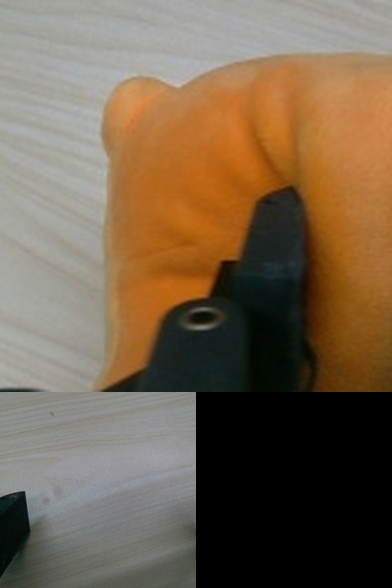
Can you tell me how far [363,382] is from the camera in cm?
8.7

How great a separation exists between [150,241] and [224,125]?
2.9cm

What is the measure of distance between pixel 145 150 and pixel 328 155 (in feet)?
0.155

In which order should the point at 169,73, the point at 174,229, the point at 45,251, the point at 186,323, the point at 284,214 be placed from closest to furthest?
the point at 186,323 → the point at 284,214 → the point at 174,229 → the point at 45,251 → the point at 169,73

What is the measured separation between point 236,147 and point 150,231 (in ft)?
0.085

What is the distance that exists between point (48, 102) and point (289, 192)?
0.188 metres

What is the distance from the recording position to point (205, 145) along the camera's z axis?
0.113 m

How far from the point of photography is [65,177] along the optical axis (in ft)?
0.788

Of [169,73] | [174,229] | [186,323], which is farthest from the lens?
[169,73]

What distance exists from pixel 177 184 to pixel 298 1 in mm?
191

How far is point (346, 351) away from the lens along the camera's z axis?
0.288ft

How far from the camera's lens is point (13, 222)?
234 millimetres

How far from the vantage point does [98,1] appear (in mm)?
295

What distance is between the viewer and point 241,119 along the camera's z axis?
111 millimetres

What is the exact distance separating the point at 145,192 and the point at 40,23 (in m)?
0.203

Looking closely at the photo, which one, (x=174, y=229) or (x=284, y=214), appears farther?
(x=174, y=229)

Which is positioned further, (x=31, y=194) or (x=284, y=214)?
(x=31, y=194)

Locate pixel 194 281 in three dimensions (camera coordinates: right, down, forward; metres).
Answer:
(0.000, 0.017, 0.110)

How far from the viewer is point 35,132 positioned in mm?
256

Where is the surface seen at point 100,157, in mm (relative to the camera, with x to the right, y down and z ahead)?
(-38, -16, 242)

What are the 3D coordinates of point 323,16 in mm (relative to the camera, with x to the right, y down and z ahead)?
(63, -90, 261)

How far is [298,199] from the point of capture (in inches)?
3.77

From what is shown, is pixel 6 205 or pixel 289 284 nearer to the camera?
pixel 289 284
